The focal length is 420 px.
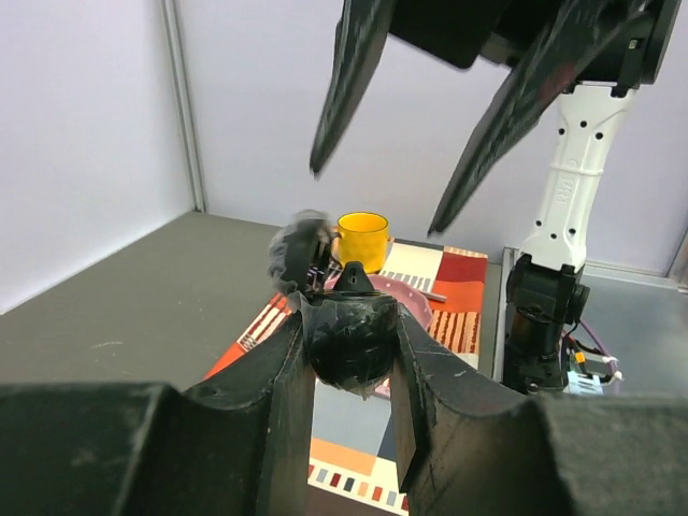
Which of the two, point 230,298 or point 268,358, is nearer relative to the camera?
point 268,358

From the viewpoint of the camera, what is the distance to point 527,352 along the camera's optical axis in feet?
1.776

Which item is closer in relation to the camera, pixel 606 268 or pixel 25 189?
pixel 25 189

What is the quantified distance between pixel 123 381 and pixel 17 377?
13.2 centimetres

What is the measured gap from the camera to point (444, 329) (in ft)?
2.002

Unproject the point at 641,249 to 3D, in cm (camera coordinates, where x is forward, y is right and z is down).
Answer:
(75.1, 52.7, -1.6)

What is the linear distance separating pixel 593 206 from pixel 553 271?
1.156 ft

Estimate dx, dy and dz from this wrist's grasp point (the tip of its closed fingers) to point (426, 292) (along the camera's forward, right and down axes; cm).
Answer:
(53.7, 12.4, 3.7)

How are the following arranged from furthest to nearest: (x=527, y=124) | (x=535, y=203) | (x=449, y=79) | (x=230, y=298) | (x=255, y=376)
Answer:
(x=535, y=203) → (x=449, y=79) → (x=230, y=298) → (x=527, y=124) → (x=255, y=376)

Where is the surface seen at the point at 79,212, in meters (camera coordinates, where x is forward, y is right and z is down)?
(0.755, -0.491, -0.084)

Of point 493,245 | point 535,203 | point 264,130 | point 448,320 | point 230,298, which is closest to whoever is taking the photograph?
point 448,320

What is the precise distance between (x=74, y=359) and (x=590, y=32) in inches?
25.18

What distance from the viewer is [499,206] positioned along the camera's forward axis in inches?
32.05

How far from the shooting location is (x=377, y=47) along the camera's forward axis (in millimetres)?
145

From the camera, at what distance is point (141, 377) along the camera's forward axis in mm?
519

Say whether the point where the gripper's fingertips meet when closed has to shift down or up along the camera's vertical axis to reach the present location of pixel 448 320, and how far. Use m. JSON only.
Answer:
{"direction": "down", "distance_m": 0.074}

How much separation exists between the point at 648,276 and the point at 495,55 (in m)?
0.751

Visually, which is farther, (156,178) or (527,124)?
(156,178)

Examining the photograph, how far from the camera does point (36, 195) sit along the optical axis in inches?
26.68

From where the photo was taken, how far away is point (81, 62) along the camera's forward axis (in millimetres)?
711

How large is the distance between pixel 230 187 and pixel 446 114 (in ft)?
1.740

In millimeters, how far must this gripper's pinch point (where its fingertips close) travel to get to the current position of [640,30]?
411

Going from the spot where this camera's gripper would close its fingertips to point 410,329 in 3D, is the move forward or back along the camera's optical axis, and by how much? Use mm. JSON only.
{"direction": "back", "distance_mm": 39}

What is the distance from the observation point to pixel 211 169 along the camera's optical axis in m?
1.002

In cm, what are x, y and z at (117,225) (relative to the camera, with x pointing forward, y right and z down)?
(83.9, -46.7, -6.7)

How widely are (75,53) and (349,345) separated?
839 millimetres

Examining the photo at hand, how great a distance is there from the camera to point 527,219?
80.9cm
